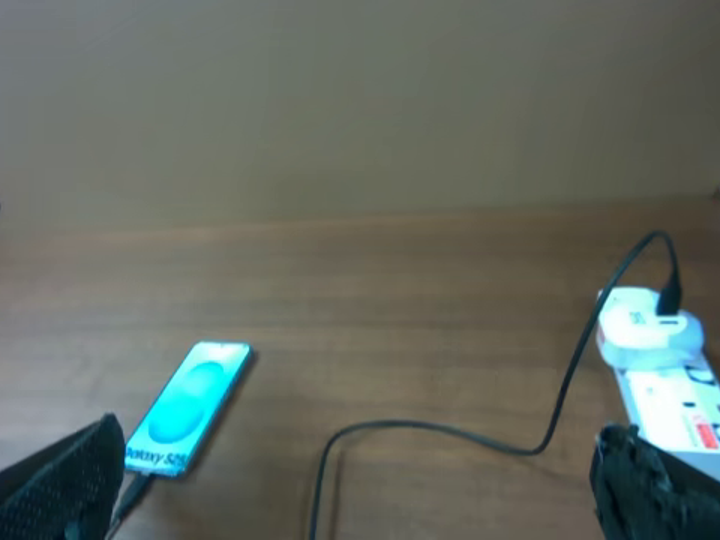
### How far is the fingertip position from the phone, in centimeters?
About 37.2 centimetres.

